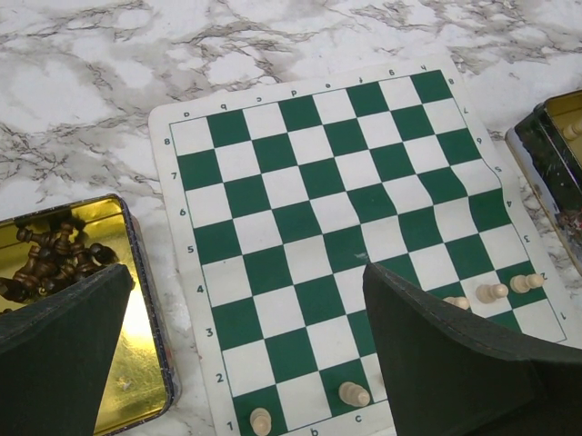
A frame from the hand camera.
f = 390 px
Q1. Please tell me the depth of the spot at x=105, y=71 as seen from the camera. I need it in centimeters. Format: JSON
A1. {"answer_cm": 39.2}

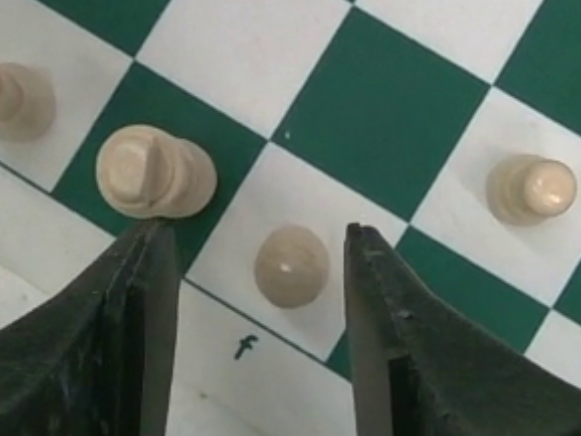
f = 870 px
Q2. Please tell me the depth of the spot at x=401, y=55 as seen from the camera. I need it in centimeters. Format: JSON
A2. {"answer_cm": 19.9}

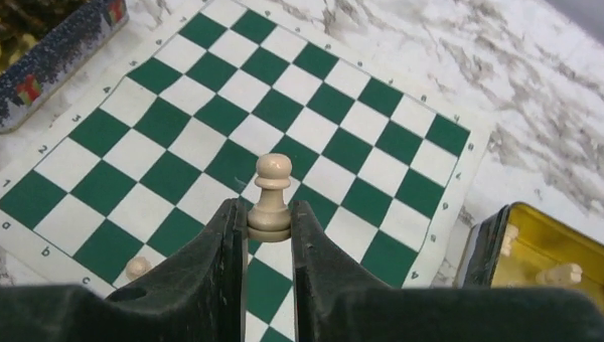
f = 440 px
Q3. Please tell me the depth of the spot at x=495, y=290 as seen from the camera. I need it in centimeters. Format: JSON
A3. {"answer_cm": 3.5}

